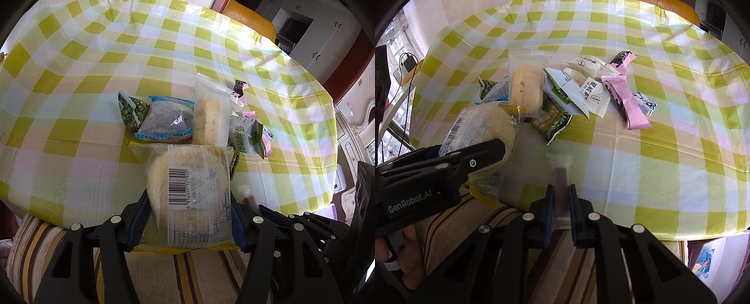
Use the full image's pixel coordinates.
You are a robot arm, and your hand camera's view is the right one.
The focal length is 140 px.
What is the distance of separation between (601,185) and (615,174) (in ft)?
0.062

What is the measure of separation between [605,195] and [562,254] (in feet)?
0.222

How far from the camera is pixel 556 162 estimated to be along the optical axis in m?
0.138

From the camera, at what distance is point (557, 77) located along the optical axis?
10.7 centimetres

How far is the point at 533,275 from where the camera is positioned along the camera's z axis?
0.231ft

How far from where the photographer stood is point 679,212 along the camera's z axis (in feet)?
0.352

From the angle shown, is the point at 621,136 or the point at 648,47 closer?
the point at 621,136

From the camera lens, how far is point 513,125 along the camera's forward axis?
128 mm

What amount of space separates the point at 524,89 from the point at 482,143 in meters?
0.072

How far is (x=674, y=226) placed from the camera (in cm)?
10.2

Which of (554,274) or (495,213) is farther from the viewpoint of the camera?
(495,213)

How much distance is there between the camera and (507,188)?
14.2 centimetres

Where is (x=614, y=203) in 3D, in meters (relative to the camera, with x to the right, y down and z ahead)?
(0.049, 0.046, 0.124)

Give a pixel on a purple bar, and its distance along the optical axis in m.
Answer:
[559, 177], 0.127 m

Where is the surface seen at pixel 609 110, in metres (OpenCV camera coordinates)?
(0.061, -0.056, 0.173)

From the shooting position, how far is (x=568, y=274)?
7.3cm

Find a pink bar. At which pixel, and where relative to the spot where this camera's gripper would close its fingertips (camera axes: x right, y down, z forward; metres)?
(627, 103), offset (0.075, -0.096, 0.020)

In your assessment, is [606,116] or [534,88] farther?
[606,116]

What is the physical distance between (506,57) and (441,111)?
212 mm
